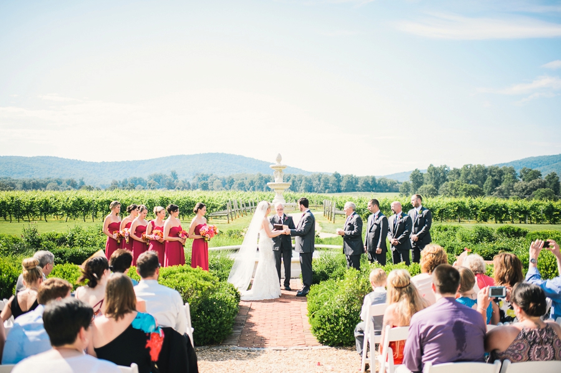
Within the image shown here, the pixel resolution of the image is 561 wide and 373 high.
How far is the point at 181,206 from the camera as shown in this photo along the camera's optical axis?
32531mm

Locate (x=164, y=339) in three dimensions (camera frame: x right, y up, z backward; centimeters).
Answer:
(-98, -130, -336)

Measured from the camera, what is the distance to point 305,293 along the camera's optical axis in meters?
8.84

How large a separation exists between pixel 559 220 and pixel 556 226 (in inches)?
121

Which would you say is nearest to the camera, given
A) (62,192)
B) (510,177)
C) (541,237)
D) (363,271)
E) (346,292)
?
(346,292)

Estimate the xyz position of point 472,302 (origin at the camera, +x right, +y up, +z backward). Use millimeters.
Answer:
(1916, -1155, -3926)

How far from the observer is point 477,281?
15.3 feet

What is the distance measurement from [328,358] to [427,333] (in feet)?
8.68

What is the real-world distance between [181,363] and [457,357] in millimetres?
2250

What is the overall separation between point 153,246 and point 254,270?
9.67ft

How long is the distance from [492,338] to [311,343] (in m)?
3.36

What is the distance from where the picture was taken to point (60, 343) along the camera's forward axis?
2307 mm

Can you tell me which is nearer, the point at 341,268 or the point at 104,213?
the point at 341,268

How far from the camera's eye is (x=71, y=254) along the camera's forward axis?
11938mm

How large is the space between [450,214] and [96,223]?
28.5 meters

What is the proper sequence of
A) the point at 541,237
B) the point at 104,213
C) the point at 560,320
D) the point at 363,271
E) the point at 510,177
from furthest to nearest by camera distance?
the point at 510,177 → the point at 104,213 → the point at 541,237 → the point at 363,271 → the point at 560,320

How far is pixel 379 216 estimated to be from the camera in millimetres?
8844

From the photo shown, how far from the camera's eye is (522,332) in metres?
3.12

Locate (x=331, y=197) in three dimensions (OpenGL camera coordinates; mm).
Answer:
(5882, -1212, -45062)

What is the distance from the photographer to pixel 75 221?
3117 cm

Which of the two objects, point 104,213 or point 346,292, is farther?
point 104,213

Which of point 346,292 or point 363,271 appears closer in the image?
point 346,292

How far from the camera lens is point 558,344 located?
3.12 meters
